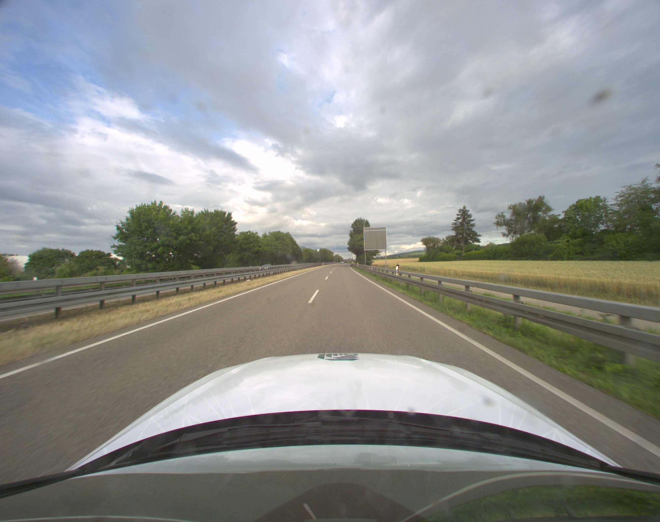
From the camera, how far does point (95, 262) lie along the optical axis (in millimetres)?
77300

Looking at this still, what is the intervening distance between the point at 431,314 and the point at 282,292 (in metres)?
7.58

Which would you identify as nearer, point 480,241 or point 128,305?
point 128,305

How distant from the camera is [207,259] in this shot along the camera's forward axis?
38.6 m

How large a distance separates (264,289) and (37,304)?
8.16m

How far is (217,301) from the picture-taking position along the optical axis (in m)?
9.52

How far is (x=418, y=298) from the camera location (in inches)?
382

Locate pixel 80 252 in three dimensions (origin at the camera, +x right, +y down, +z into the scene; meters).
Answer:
(-82.02, -2.29, 79.62)

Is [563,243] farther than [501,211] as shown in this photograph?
No

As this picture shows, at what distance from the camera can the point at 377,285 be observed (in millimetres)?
14855

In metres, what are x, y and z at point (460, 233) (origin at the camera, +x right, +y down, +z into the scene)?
(34.83, -7.16, 68.20)

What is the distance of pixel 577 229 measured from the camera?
140ft

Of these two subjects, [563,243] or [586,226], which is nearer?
[563,243]

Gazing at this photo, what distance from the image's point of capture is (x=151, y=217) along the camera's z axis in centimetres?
2767

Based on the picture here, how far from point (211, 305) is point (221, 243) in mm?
33193

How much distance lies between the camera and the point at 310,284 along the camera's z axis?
1669 cm

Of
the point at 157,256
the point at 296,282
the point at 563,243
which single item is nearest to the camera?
the point at 296,282

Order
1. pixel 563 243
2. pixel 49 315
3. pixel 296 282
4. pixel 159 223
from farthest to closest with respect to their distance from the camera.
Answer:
pixel 563 243 > pixel 159 223 > pixel 296 282 > pixel 49 315

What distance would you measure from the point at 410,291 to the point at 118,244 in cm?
3558

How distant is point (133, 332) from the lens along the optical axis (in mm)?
5383

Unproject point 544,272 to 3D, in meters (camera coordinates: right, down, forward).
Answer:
(15.68, 0.97, 18.44)

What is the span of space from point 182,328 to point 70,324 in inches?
131

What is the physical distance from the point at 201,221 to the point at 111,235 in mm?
9347
